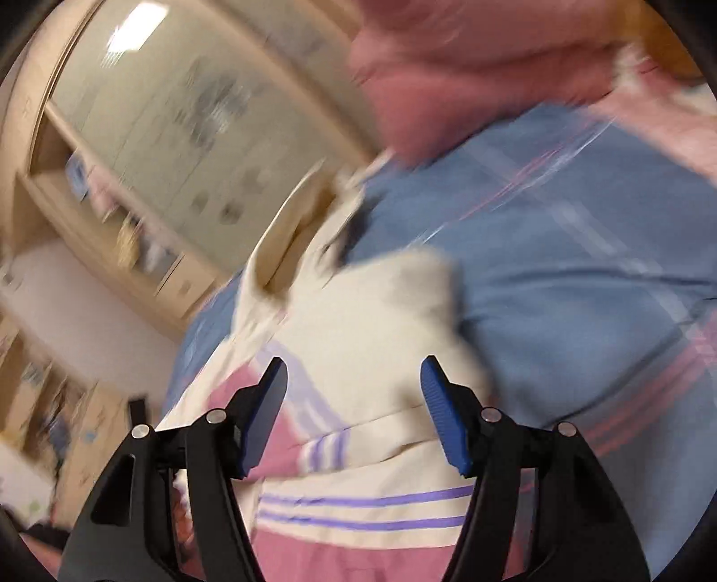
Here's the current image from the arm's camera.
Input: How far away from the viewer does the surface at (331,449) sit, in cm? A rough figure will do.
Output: Around 22 cm.
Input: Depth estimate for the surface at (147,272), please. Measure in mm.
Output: About 1220 mm from the camera.
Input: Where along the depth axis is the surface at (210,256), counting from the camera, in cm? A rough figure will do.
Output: I'd say 108 cm.
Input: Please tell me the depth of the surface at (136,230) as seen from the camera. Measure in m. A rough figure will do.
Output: Estimated at 1.02 m.
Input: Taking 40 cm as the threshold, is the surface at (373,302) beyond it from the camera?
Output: nope
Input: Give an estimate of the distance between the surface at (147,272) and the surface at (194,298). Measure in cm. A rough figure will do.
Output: About 34 cm apart.
